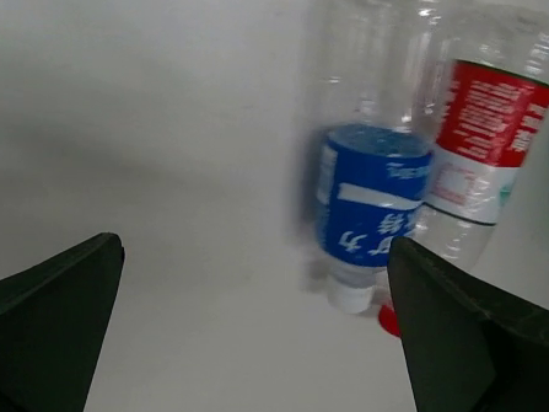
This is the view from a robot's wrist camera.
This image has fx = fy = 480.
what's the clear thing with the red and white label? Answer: a plastic bottle
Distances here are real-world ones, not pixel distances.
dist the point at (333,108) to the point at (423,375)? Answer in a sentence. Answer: The actual distance between the point at (333,108) and the point at (423,375) is close to 20.8 cm.
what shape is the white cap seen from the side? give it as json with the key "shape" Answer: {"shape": "cylinder"}
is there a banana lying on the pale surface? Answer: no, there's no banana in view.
